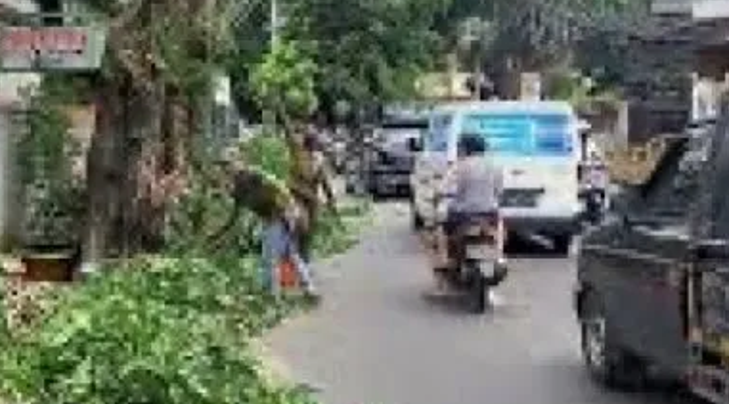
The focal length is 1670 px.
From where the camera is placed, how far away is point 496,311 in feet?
49.3

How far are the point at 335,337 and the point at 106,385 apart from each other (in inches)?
232

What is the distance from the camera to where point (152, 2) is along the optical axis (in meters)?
15.2

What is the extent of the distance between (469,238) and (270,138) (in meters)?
12.8

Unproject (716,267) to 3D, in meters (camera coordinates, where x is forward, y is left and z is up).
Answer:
(7.82, -1.62, -0.30)

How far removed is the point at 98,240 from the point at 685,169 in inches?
262

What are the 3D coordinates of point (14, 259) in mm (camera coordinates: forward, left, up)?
(14911, 3148, -517)

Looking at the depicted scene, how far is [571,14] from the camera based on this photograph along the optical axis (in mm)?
50863

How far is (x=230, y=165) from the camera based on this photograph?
61.6ft

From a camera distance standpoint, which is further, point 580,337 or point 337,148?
point 337,148

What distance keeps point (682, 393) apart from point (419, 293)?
609cm

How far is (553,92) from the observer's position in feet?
158

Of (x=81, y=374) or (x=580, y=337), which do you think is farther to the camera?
(x=580, y=337)

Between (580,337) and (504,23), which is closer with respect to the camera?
(580,337)

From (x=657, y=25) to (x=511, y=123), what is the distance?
14.0 meters

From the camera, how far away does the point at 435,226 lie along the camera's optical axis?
16.6 meters

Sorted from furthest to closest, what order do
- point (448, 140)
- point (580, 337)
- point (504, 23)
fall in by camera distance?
point (504, 23) → point (448, 140) → point (580, 337)

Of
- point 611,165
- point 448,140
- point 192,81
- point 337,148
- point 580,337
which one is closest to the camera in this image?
point 580,337

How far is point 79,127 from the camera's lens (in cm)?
1811

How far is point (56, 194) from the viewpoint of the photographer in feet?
52.8

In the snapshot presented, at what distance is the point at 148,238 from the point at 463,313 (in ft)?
9.70

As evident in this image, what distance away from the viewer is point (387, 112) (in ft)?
133

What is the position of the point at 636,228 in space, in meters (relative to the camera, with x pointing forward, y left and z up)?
(9.84, -1.57, -0.16)
